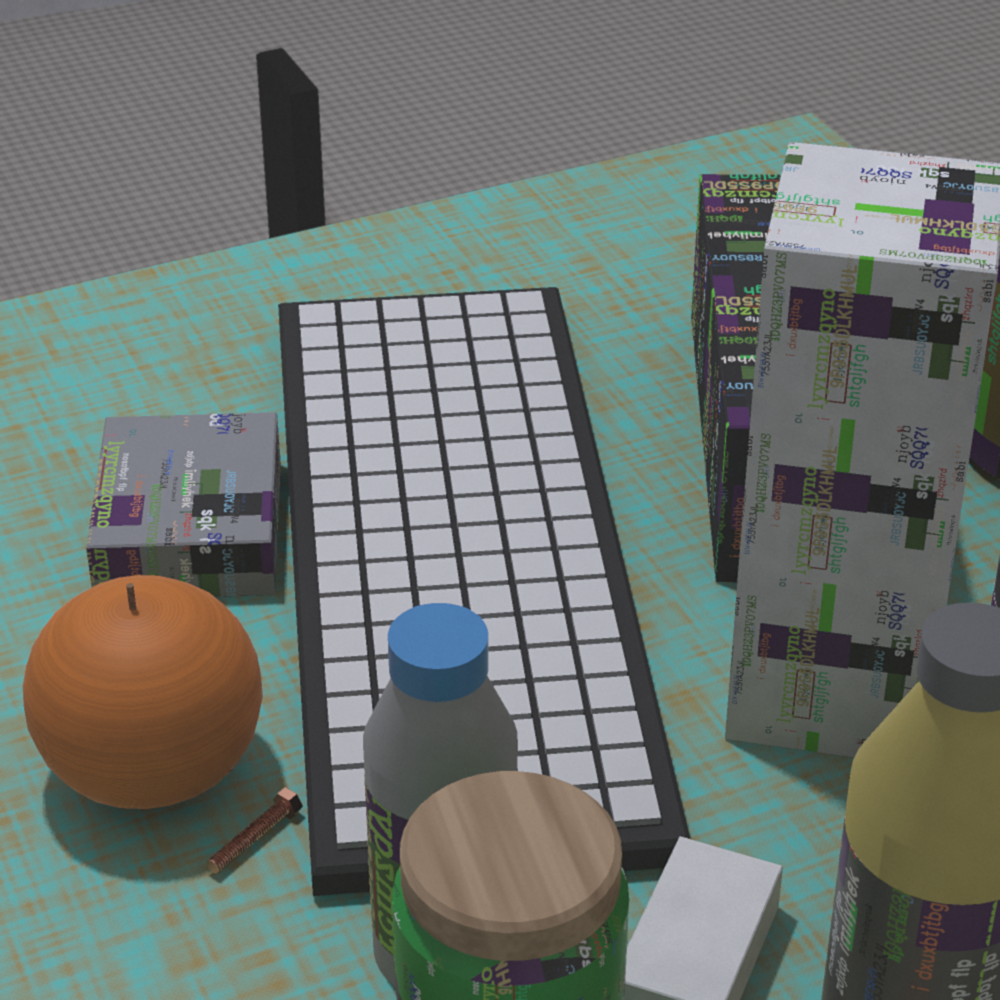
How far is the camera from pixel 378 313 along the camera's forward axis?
104.6 cm

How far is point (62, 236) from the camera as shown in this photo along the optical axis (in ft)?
8.681

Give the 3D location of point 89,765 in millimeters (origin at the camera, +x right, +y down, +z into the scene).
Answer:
(-139, 90, 775)

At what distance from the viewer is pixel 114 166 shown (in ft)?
9.107

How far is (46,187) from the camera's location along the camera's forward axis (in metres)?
2.736

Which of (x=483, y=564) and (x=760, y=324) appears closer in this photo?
(x=760, y=324)

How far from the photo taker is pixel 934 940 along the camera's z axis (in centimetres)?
64.5

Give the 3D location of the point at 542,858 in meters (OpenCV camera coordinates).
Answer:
(0.012, 0.098, 0.627)

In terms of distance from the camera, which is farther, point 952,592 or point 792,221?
point 952,592

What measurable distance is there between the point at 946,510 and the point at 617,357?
30.5cm

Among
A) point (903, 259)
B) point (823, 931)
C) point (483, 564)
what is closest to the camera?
point (903, 259)

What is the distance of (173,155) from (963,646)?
7.523 ft

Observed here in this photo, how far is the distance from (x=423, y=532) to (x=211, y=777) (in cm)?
16.2

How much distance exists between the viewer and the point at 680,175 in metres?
1.174

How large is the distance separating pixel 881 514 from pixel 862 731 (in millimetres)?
98

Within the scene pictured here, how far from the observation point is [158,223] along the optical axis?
2.669m

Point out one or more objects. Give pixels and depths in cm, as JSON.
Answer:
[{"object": "box", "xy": [857, 435], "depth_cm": 75.0}]

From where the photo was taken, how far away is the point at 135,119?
113.01 inches
